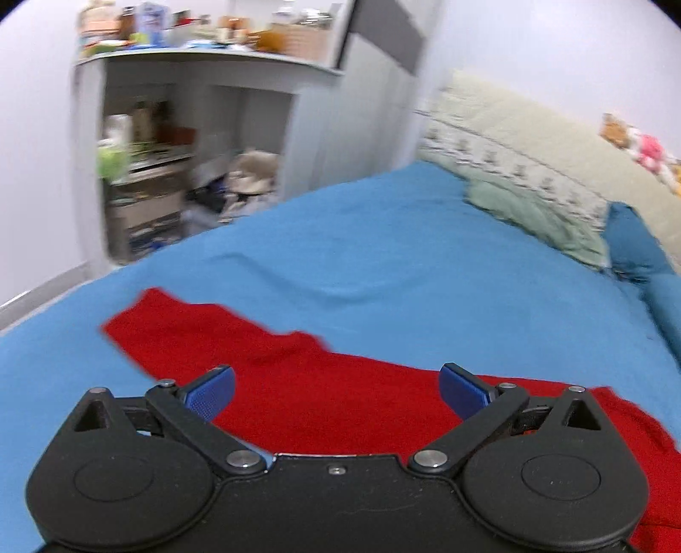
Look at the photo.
is there a blue bed sheet here
Reply YES or NO. YES
